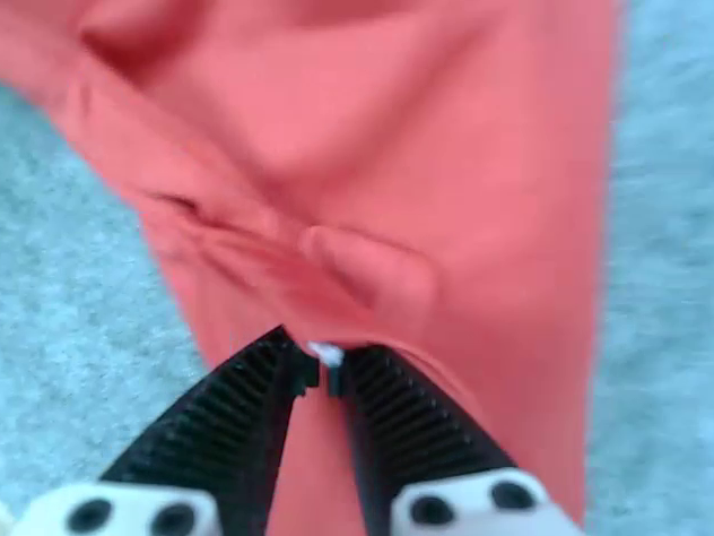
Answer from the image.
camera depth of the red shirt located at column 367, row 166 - 13.0 cm
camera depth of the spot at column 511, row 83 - 11.9 cm
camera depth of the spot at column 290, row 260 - 13.5 cm
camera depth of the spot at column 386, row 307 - 14.0 cm
